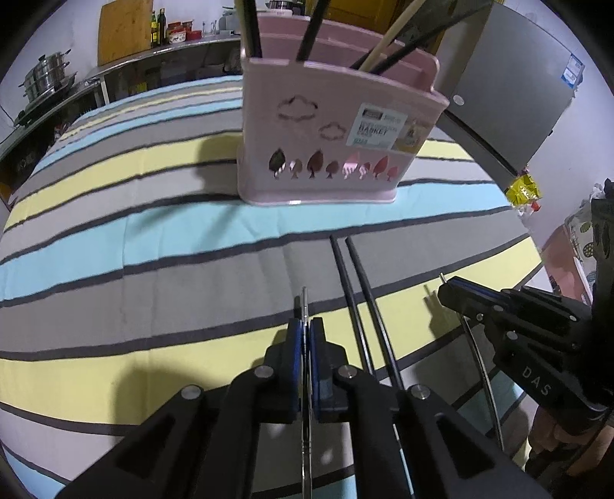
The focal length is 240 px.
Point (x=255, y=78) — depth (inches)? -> approx. 3.7 inches
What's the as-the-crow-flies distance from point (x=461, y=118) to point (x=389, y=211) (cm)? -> approx. 110.0 centimeters
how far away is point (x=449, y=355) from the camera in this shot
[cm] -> approx. 14.0 centimeters
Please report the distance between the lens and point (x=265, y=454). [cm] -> approx. 9.6 centimeters
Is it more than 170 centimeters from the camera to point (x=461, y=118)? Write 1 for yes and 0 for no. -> 0
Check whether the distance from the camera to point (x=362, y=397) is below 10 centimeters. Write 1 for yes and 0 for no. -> 1
